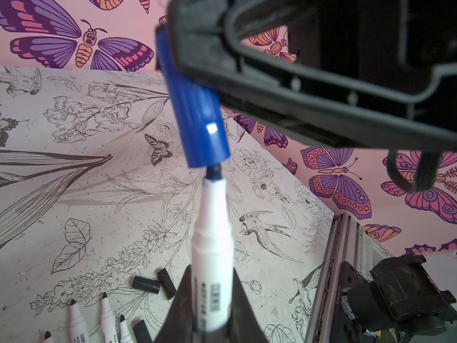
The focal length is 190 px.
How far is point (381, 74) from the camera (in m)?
0.06
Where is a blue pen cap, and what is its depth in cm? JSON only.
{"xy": [213, 153], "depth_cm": 5.4}
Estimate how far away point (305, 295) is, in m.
0.35
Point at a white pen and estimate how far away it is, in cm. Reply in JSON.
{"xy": [212, 237], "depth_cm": 5.8}
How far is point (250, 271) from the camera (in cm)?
33.2
